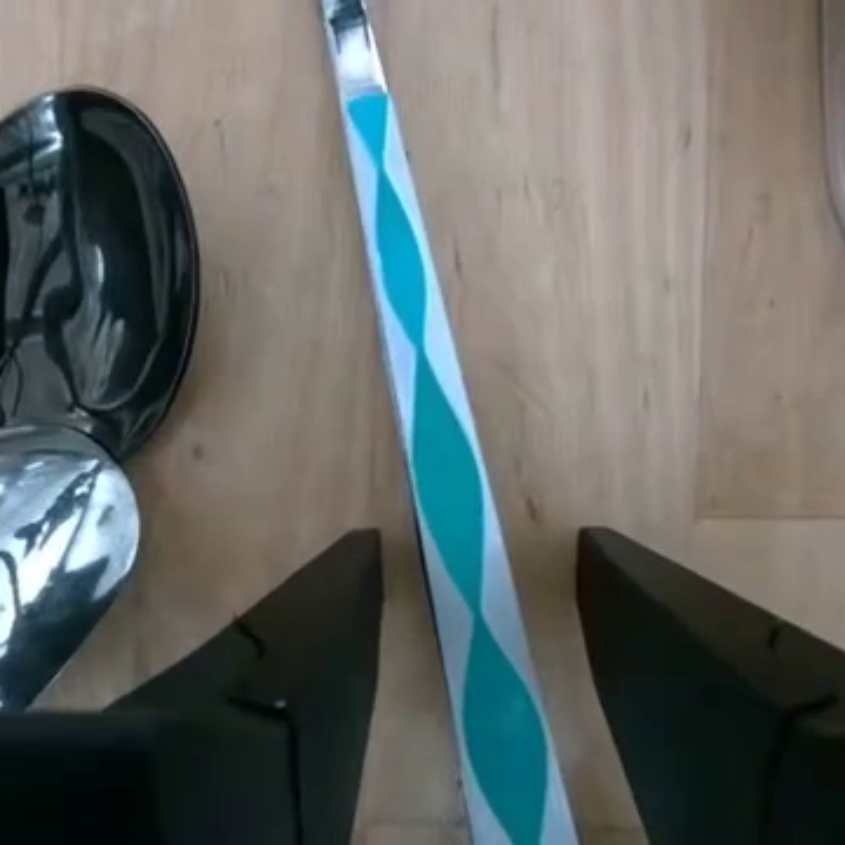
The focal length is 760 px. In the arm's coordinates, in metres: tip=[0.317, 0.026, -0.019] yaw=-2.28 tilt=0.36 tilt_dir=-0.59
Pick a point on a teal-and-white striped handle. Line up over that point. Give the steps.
Teal-and-white striped handle: pixel (435, 447)
Spot straight below the gripper: (475, 555)
Error right in the image: about -0.006 m
Error up in the image: about 0.016 m
Image right, in the arm's axes = (cos(yaw), sin(yaw)) = (cos(-2.28), sin(-2.28)) = (-0.651, -0.759)
Image up, in the arm's axes = (-sin(yaw), cos(yaw)) = (0.759, -0.651)
Move = error right * image right + error up * image up = -0.006 * (-0.651, -0.759) + 0.016 * (0.759, -0.651) = (0.016, -0.006) m
Goal = tip + move = (0.317, 0.026) + (0.016, -0.006) = (0.333, 0.020) m
Distance to move = sqrt(0.016^2 + (-0.006)^2) = 0.017 m
Lined up already (within 0.02 m)? 0.017 < 0.02, so yes
